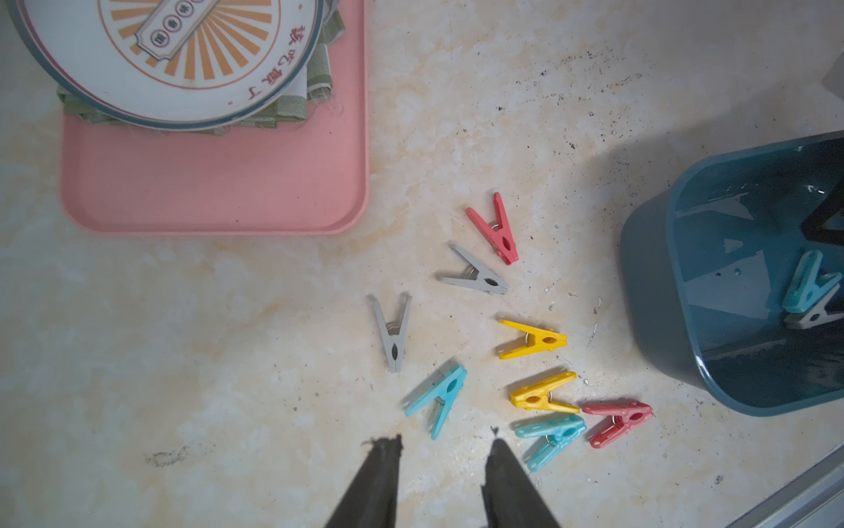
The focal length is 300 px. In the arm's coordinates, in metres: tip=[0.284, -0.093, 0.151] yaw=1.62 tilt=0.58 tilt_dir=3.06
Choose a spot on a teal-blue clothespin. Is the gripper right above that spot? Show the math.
Teal-blue clothespin: at (446, 389)
Going straight down, the gripper lands at: (416, 365)
Error right in the image ≈ 0.023 m
Error up in the image ≈ -0.016 m
Image right, in the arm's axes = (cos(yaw), sin(yaw)) = (cos(1.62), sin(1.62)) = (-0.049, 0.999)
Image up, in the arm's axes = (-sin(yaw), cos(yaw)) = (-0.999, -0.049)
Move = error right × image right + error up × image up = 0.023 × (-0.049, 0.999) + (-0.016) × (-0.999, -0.049) = (0.015, 0.024) m
Target = tip + move = (0.284, -0.093) + (0.015, 0.024) = (0.299, -0.069) m
Length of the move = √(0.015² + 0.024²) = 0.028 m
Lined up (within 0.02 m)? 0.028 ≥ 0.02, so no
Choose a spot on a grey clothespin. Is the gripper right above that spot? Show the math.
Grey clothespin: at (485, 281)
Going straight down, the gripper lands at: (416, 365)
Error right in the image ≈ 0.054 m
Error up in the image ≈ 0.062 m
Image right, in the arm's axes = (cos(yaw), sin(yaw)) = (cos(1.62), sin(1.62)) = (-0.049, 0.999)
Image up, in the arm's axes = (-sin(yaw), cos(yaw)) = (-0.999, -0.049)
Move = error right × image right + error up × image up = 0.054 × (-0.049, 0.999) + 0.062 × (-0.999, -0.049) = (-0.065, 0.051) m
Target = tip + move = (0.284, -0.093) + (-0.065, 0.051) = (0.219, -0.042) m
Length of the move = √((-0.065)² + 0.051²) = 0.083 m
Lined up (within 0.02 m)? 0.083 ≥ 0.02, so no
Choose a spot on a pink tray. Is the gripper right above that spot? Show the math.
Pink tray: at (282, 180)
Going straight down, the gripper lands at: (416, 365)
Error right in the image ≈ -0.106 m
Error up in the image ≈ 0.137 m
Image right, in the arm's axes = (cos(yaw), sin(yaw)) = (cos(1.62), sin(1.62)) = (-0.049, 0.999)
Image up, in the arm's axes = (-sin(yaw), cos(yaw)) = (-0.999, -0.049)
Move = error right × image right + error up × image up = -0.106 × (-0.049, 0.999) + 0.137 × (-0.999, -0.049) = (-0.132, -0.113) m
Target = tip + move = (0.284, -0.093) + (-0.132, -0.113) = (0.152, -0.206) m
Length of the move = √((-0.132)² + (-0.113)²) = 0.174 m
Lined up (within 0.02 m)? 0.174 ≥ 0.02, so no
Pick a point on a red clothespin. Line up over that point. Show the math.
Red clothespin: at (499, 237)
Going straight down, the gripper lands at: (416, 365)
Error right in the image ≈ 0.066 m
Error up in the image ≈ 0.095 m
Image right, in the arm's axes = (cos(yaw), sin(yaw)) = (cos(1.62), sin(1.62)) = (-0.049, 0.999)
Image up, in the arm's axes = (-sin(yaw), cos(yaw)) = (-0.999, -0.049)
Move = error right × image right + error up × image up = 0.066 × (-0.049, 0.999) + 0.095 × (-0.999, -0.049) = (-0.098, 0.061) m
Target = tip + move = (0.284, -0.093) + (-0.098, 0.061) = (0.186, -0.032) m
Length of the move = √((-0.098)² + 0.061²) = 0.115 m
Lined up before the move (within 0.02 m)? 0.115 ≥ 0.02, so no
